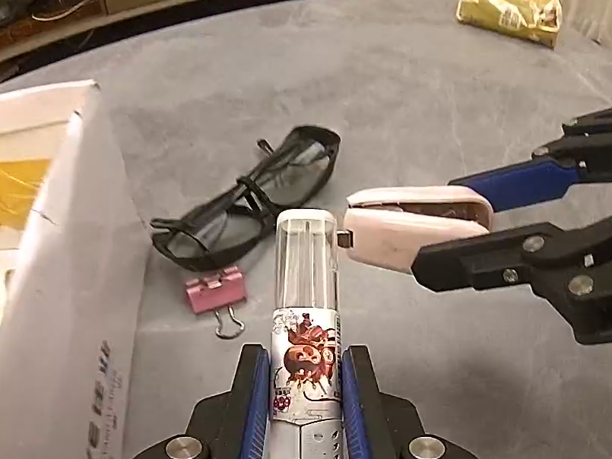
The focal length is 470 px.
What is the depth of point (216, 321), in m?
0.255
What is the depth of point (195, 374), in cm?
23.3
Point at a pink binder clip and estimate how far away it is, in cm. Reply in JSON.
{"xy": [217, 290], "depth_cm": 25.5}
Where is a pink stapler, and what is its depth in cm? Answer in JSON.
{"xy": [389, 225], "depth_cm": 17.0}
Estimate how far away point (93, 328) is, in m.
0.179
